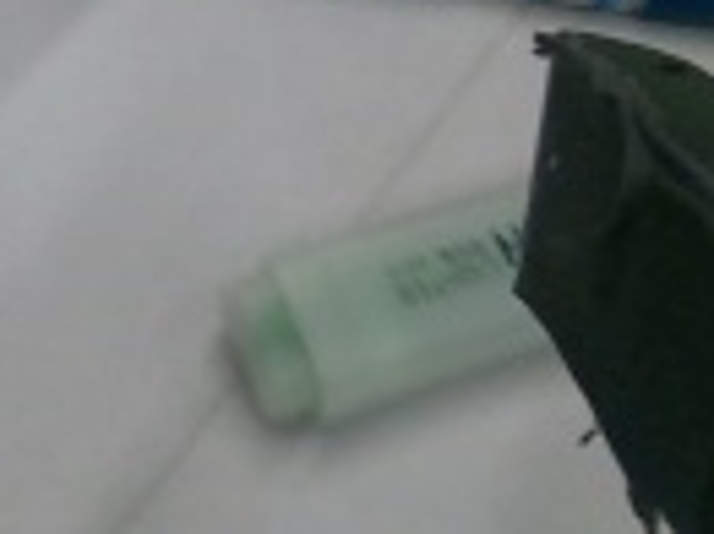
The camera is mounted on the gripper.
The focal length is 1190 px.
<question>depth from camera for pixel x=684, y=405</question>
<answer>Maybe 93 mm.</answer>
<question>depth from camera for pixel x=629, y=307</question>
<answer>Maybe 102 mm.</answer>
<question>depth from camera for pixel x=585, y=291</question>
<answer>Maybe 109 mm.</answer>
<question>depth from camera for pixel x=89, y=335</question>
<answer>Maybe 172 mm.</answer>
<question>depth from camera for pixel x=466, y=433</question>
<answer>Maybe 177 mm.</answer>
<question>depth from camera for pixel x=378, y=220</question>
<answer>Maybe 190 mm.</answer>
